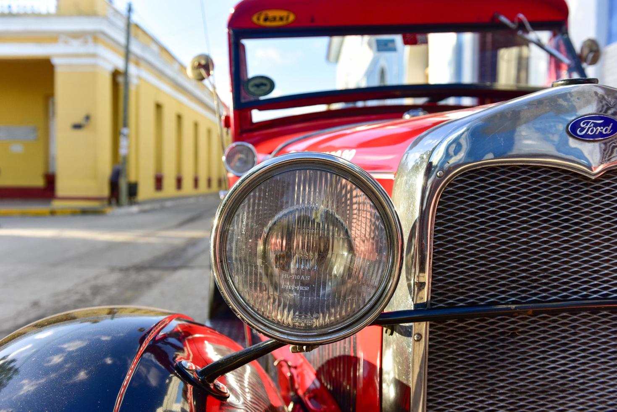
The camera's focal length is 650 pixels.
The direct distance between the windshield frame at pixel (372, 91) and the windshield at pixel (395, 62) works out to 0.12 m.
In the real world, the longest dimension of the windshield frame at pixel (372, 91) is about 0.90 m.
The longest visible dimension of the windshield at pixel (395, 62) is 0.87 m.
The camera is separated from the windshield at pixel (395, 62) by 1.73 m.
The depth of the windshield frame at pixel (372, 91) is 1.67 m.
